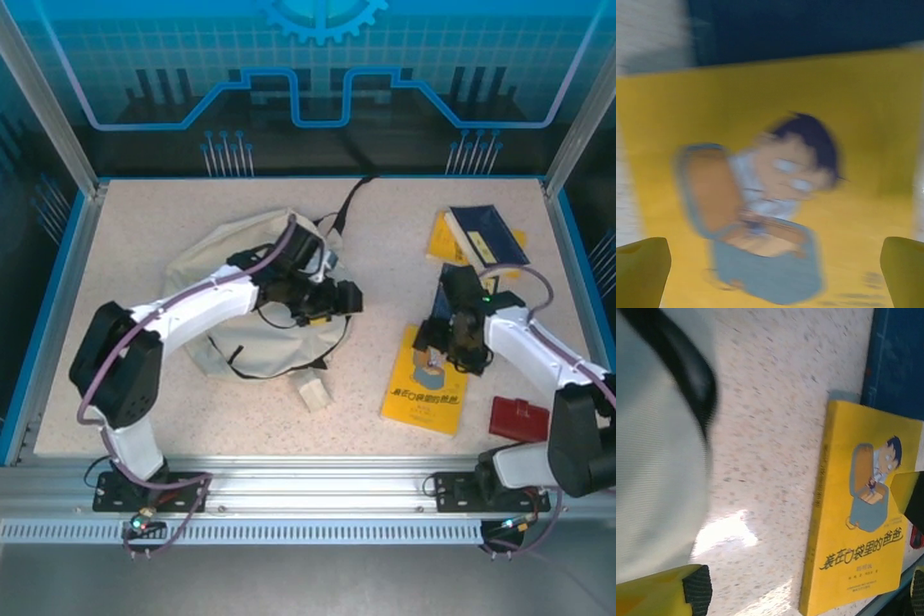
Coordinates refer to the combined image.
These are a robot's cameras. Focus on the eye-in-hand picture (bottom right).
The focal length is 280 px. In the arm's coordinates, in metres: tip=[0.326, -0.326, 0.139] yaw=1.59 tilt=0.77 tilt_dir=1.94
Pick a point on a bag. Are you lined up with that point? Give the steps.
Bag: at (635, 450)
Going straight down, the gripper lands at: (685, 497)
Gap right in the image ≈ -0.033 m
Gap up in the image ≈ 0.041 m
Image right, in the arm's axes = (cos(yaw), sin(yaw)) = (cos(1.59), sin(1.59)) = (-0.019, 1.000)
Image up, in the arm's axes = (-sin(yaw), cos(yaw)) = (-1.000, -0.019)
Move = gap right * image right + gap up * image up = -0.033 * (-0.019, 1.000) + 0.041 * (-1.000, -0.019) = (-0.040, -0.034) m
Target = tip + move = (0.326, -0.326) + (-0.040, -0.034) = (0.286, -0.360) m
Distance to move = sqrt((-0.040)^2 + (-0.034)^2) = 0.052 m
Lined up (within 0.02 m)? 0.052 >= 0.02, so no
